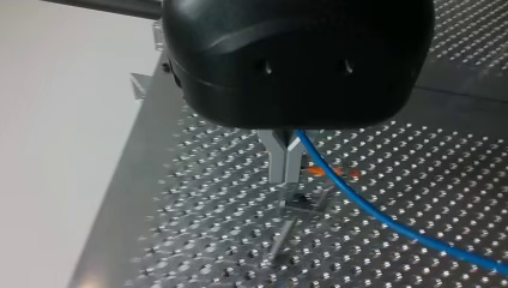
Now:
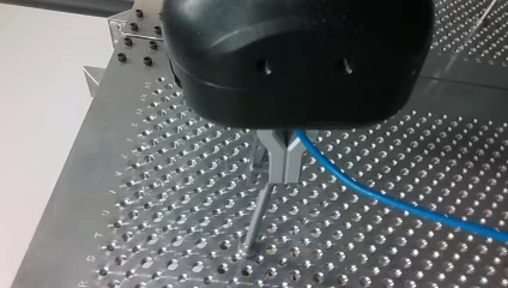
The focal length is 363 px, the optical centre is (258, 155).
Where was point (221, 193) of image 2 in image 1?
[251, 204]
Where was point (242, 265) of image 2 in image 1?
[267, 274]
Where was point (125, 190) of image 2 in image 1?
[166, 197]
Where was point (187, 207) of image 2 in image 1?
[220, 216]
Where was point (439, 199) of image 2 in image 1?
[455, 220]
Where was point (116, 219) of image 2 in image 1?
[158, 224]
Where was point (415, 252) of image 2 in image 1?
[426, 270]
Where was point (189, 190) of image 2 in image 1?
[223, 200]
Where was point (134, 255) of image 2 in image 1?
[173, 258]
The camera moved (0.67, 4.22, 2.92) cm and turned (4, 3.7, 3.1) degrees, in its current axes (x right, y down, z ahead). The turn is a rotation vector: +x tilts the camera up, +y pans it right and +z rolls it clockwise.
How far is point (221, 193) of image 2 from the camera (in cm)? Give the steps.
In image 1: (251, 204)
Lens distortion: small
Corrected for the turn = (251, 204) rotated by (-4, -3.7, -3.1) degrees = (231, 231)
Disparity in y = 231 - 193 = 38 px
Pixels from centre = 231 - 155 = 76 px
Depth = (focal length * move down - pixels from centre * move ahead) / disparity = (363 * 4.22 - 76 * 2.92) / 38 = (1531.86 - 221.92) / 38 = 1309.94 / 38 = 34.5 cm
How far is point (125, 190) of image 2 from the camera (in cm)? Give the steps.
In image 1: (166, 197)
Lens distortion: small
Corrected for the turn = (166, 197) rotated by (-4, -3.7, -3.1) degrees = (143, 230)
Disparity in y = 230 - 190 = 40 px
Pixels from centre = 230 - 155 = 75 px
Depth = (focal length * move down - pixels from centre * move ahead) / disparity = (363 * 4.22 - 75 * 2.92) / 40 = (1531.86 - 219) / 40 = 1312.86 / 40 = 32.8 cm
